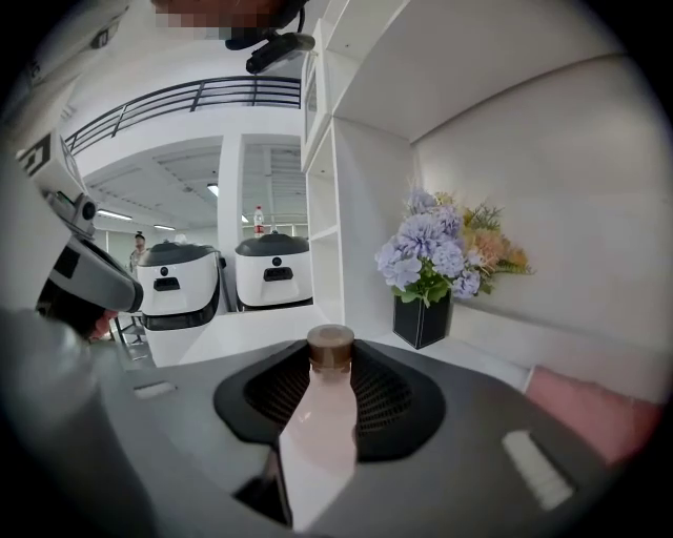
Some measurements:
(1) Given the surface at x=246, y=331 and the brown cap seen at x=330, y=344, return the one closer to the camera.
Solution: the brown cap seen at x=330, y=344
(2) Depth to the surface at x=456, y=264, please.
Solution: 16.4 centimetres.
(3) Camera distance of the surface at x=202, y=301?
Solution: Looks like 78.2 centimetres.
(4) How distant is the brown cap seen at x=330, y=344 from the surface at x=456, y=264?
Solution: Close to 17.2 centimetres.
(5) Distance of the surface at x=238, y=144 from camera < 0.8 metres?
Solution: nope
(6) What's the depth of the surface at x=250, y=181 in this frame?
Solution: Depth: 260.8 centimetres.
